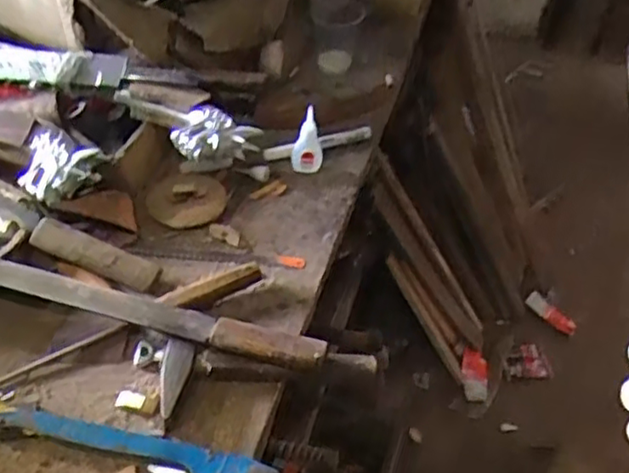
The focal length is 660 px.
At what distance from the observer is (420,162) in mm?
1349

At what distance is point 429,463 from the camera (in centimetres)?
130.9

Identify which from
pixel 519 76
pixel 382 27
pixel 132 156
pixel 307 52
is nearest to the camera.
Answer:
pixel 132 156

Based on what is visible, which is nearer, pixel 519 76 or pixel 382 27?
pixel 382 27

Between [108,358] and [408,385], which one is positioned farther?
[408,385]

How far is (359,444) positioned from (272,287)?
54.0 centimetres

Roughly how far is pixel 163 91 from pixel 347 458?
2.268 ft

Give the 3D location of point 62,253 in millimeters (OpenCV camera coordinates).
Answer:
(-247, 17, 649)

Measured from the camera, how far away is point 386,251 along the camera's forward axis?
1243 millimetres

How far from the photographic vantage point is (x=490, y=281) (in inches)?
60.80

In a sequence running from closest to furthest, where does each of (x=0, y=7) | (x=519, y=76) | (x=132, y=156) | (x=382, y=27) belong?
(x=132, y=156), (x=0, y=7), (x=382, y=27), (x=519, y=76)

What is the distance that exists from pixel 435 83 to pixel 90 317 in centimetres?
84.8

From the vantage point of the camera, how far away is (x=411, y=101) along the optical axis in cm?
125.9

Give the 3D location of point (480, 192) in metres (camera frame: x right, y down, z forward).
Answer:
(0.368, -0.097, 1.468)

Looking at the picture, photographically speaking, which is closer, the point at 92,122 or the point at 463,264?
the point at 92,122

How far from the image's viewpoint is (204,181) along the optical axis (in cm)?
75.1

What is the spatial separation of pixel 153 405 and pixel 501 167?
109.7 centimetres

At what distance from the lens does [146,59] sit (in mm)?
787

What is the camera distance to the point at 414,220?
1.23 meters

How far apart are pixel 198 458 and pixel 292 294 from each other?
19.4 centimetres

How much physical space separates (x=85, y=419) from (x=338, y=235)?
0.32 m

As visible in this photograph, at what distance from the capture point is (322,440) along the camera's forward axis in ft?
3.62

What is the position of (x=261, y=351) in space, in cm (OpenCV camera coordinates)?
(-4.6, 10.0, 57.4)
